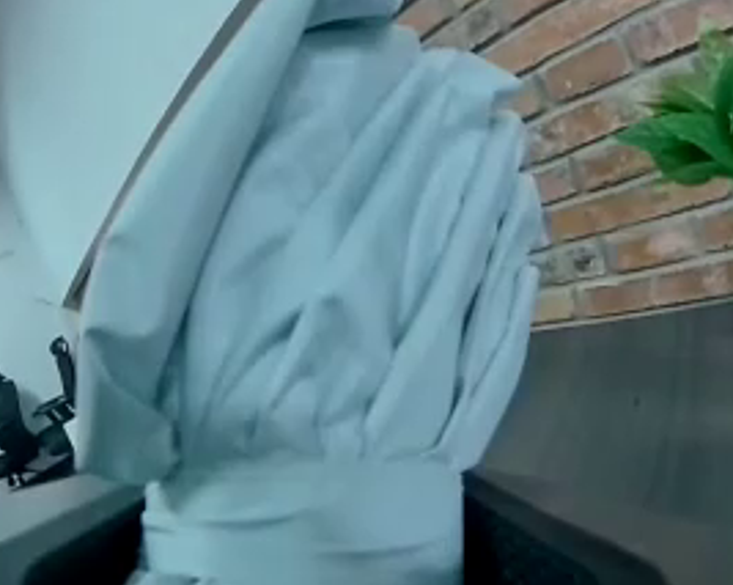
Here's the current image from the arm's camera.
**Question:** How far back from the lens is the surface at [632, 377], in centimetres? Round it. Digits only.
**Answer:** 44

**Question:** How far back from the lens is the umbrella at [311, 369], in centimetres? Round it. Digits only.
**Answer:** 8

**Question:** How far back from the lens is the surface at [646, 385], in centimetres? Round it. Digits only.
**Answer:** 42

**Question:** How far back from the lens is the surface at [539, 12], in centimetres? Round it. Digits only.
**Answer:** 45

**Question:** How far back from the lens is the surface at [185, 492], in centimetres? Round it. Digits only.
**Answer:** 8

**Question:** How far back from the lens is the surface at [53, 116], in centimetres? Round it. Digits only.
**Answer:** 140

